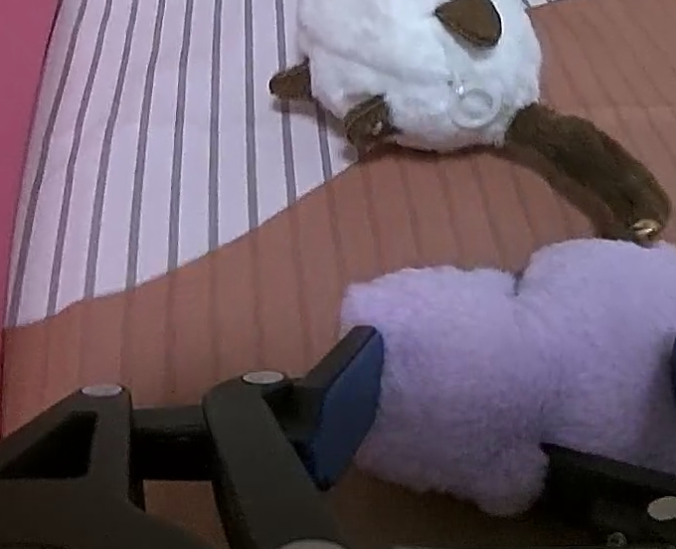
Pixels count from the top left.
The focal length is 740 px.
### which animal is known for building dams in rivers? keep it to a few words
the beaver

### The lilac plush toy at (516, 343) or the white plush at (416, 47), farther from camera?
The more distant is the white plush.

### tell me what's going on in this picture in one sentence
a black gripper with blue pads is holding a fluffy lilac plush toy over striped fabric, with a white and brown plush lying nearby.

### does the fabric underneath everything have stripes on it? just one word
yes

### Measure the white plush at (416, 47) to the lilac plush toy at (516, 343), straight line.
0.10 m or so.

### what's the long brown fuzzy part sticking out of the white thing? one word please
tail

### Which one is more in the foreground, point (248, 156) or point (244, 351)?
That would be point (244, 351).

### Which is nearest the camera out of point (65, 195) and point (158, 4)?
That would be point (65, 195).

